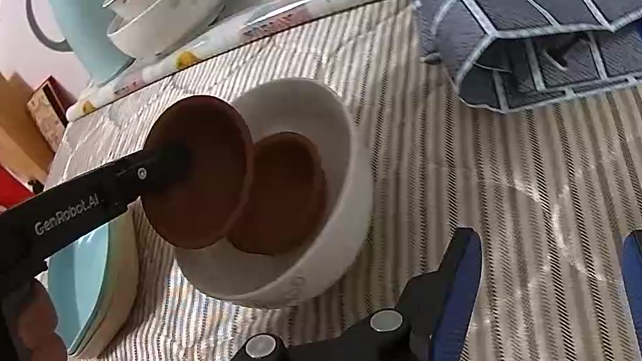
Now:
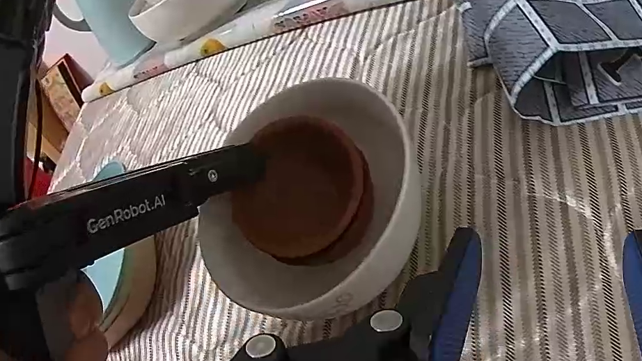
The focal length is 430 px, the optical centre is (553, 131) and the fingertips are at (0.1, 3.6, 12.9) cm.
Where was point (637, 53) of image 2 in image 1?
[583, 38]
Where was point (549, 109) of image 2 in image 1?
[497, 97]
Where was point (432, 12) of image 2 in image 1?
[390, 13]
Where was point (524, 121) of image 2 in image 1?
[473, 110]
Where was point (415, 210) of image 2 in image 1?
[365, 198]
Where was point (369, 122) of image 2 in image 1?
[322, 118]
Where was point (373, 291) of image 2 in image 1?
[329, 278]
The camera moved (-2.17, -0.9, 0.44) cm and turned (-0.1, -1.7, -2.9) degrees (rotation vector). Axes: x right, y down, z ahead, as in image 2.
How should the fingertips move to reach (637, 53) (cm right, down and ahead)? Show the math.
In image 1: (583, 38)
Lens distortion: small
Corrected for the turn = (583, 38) rotated by (0.1, 1.7, 2.9) degrees = (601, 39)
Disparity in x = 601 − 637 = -36 px
Pixels from centre = 601 − 553 = 48 px
Depth = (focal length × move right − pixels from centre × move ahead) ÷ disparity = (430 × (-2.17) − 48 × 0.44) ÷ (-36) = (-933.1 − 21.12) ÷ (-36) = -954.22 ÷ (-36) = 26.5 cm
Right of the camera ≈ 5.3 cm
Down from the camera ≈ -4.9 cm
Offset = (right, down, depth) − fingertips = (5.3, -4.9, 26.5) − (0.1, 3.6, 12.9) = (5.2, -8.5, 13.6) cm
If I closed now, would that point be between the fingertips? no
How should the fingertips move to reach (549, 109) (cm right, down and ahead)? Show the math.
In image 1: (497, 97)
Lens distortion: small
Corrected for the turn = (497, 97) rotated by (0.1, 1.7, 2.9) degrees = (512, 94)
Disparity in x = 512 − 549 = -37 px
Pixels from centre = 512 − 553 = -41 px
Depth = (focal length × move right − pixels from centre × move ahead) ÷ disparity = (430 × (-2.17) − (-41) × 0.44) ÷ (-37) = (-933.1 − (-18.04)) ÷ (-37) = -915.06 ÷ (-37) = 24.7 cm
Right of the camera = (x − centre x) × depth ÷ focal length = (549 − 553) × 24.7 ÷ 430 = -0.2 cm
Down from the camera = (y − centre y) × depth ÷ focal length = (109 − 131) × 24.7 ÷ 430 = -1.3 cm
Offset = (right, down, depth) − fingertips = (-0.2, -1.3, 24.7) − (0.1, 3.6, 12.9) = (-0.3, -4.9, 11.8) cm
If I closed now, would that point be between the fingertips? no
